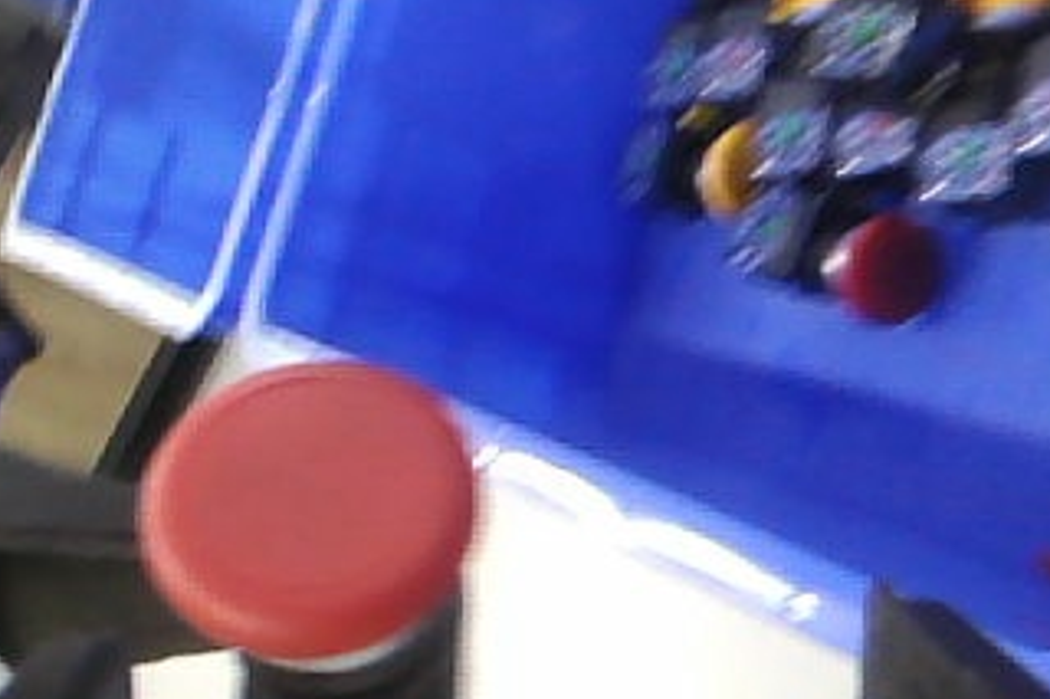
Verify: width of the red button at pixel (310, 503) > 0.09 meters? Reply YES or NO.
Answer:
NO
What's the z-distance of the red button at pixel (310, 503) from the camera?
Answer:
Close to 18 centimeters.
